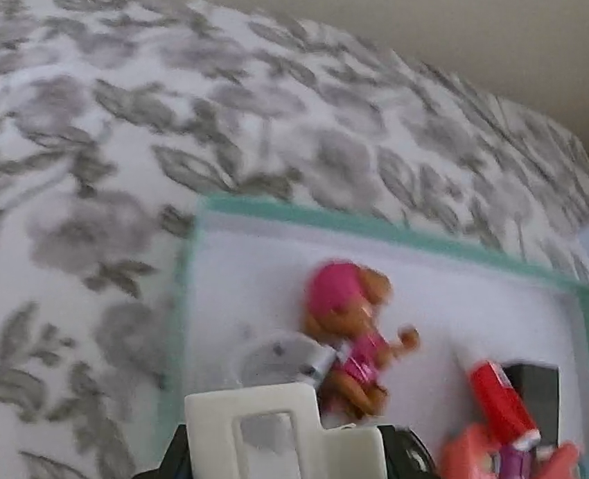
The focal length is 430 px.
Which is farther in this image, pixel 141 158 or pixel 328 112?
pixel 328 112

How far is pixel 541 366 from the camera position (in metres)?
0.218

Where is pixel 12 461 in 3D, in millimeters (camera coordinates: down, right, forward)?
(99, -137, 150)

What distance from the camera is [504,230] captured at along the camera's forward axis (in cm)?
31.5

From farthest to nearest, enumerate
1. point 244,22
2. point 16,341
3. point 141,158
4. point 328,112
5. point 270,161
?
1. point 244,22
2. point 328,112
3. point 270,161
4. point 141,158
5. point 16,341

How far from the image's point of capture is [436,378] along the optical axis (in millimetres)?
229

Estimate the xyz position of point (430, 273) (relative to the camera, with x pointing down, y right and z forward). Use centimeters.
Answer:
(2.0, 8.8, 26.7)

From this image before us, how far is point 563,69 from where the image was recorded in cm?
43.2

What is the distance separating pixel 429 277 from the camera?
0.266 m

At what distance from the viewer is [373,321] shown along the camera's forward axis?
0.205 m

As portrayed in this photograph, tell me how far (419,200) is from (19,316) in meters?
0.269

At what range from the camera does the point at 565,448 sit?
19.3 cm

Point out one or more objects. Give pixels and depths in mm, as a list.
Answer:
- teal-rimmed white tray [184, 296]: 190 mm

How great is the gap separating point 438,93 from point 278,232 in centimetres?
26.0

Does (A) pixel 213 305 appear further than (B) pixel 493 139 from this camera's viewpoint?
No

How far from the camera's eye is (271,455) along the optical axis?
0.158 metres

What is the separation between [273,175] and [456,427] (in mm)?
193

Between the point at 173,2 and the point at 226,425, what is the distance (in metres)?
0.416
